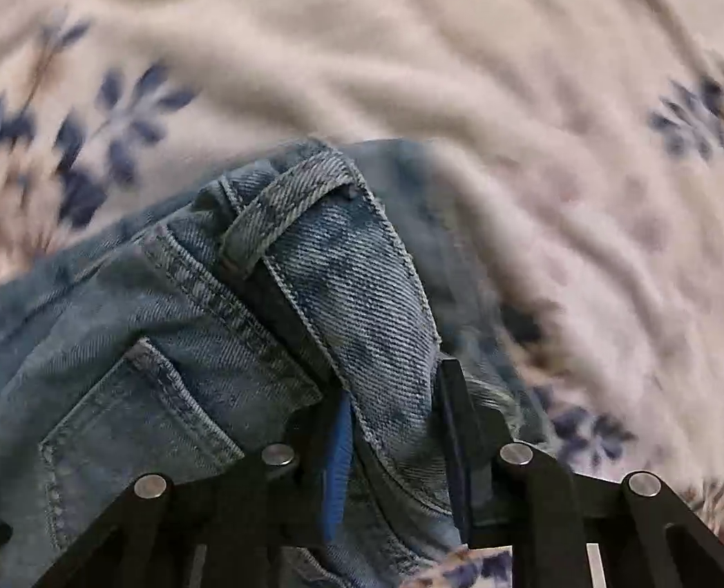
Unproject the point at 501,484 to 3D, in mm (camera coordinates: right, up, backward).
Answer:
(25, -35, -69)

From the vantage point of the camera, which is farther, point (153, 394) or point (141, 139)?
point (141, 139)

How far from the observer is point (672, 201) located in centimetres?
16.4

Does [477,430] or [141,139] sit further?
[141,139]

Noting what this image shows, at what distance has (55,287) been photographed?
123 millimetres

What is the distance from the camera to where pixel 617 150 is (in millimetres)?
159

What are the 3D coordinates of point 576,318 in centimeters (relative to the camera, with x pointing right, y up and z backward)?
(9.1, -1.2, -16.4)

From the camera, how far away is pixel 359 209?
0.10 metres

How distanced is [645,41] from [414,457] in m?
0.22

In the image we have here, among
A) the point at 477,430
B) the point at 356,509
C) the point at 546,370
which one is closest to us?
the point at 477,430

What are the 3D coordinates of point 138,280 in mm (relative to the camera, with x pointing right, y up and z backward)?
(-68, 3, -116)

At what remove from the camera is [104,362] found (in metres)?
0.12

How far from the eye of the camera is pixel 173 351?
114 mm

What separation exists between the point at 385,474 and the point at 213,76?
146mm

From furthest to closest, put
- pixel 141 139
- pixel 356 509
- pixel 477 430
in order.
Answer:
pixel 141 139, pixel 356 509, pixel 477 430

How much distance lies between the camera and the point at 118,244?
0.434 ft

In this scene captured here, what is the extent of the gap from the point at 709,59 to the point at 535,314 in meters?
0.20

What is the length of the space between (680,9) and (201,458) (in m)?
0.32

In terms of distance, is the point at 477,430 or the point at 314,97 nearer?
the point at 477,430

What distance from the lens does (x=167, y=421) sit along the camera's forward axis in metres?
0.12

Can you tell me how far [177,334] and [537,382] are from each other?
13.8 cm

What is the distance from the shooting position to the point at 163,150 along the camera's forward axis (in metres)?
0.14

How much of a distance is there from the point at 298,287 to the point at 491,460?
58 millimetres
